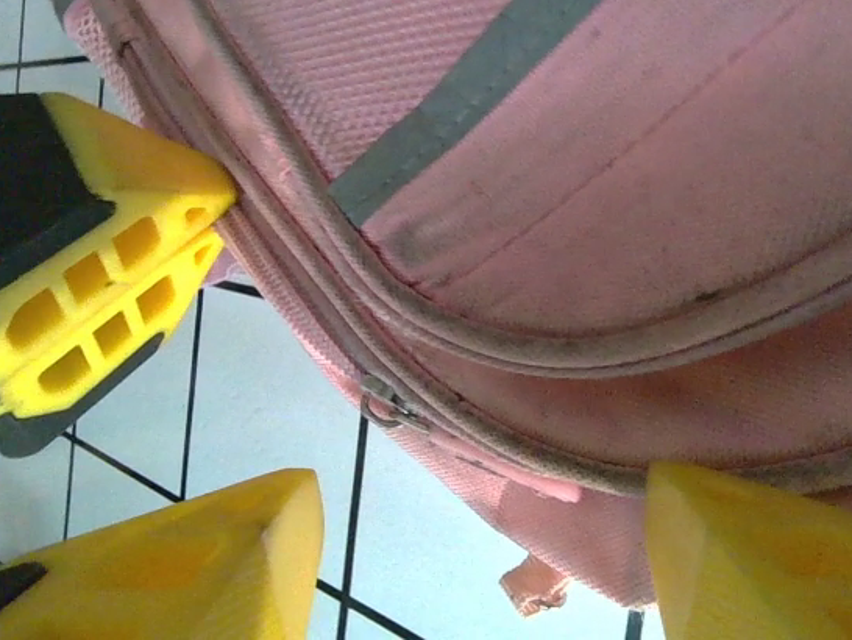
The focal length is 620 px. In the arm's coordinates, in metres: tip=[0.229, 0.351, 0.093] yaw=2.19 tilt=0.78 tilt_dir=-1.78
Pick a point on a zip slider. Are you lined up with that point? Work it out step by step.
Zip slider: pixel (375, 389)
Going straight down, the gripper lands at: (545, 469)
Error right in the picture ≈ -0.038 m
Error up in the picture ≈ 0.012 m
Picture right, in the arm's axes = (cos(yaw), sin(yaw)) = (cos(2.19), sin(2.19)) = (-0.580, 0.814)
Picture up, in the arm's axes = (-sin(yaw), cos(yaw)) = (-0.814, -0.580)
Move = error right · picture right + error up · picture up = -0.038 · (-0.580, 0.814) + 0.012 · (-0.814, -0.580) = (0.012, -0.038) m
New position = tip + move = (0.229, 0.351) + (0.012, -0.038) = (0.241, 0.313) m
Length of the move = √(0.012² + (-0.038)²) = 0.040 m
Lined up (within 0.02 m)? 0.040 ≥ 0.02, so no
